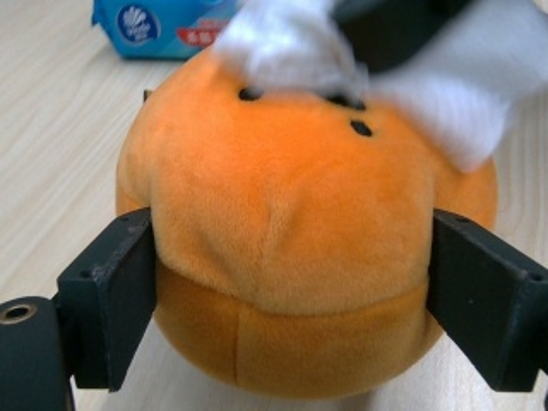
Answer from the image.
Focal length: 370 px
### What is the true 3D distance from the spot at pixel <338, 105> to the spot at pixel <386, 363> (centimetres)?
5.8 centimetres.

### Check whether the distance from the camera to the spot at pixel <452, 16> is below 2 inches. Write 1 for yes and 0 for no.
0

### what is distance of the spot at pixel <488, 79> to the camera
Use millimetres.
94 millimetres.

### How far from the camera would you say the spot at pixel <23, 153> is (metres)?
0.238 metres.

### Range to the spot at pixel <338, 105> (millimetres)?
81 millimetres.

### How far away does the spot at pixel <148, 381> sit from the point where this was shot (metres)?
0.147 metres.

